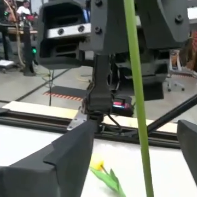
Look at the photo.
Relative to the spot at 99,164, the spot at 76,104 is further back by 2.31 metres.
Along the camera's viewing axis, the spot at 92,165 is 0.45 metres out.
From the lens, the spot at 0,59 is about 4.29 metres away.
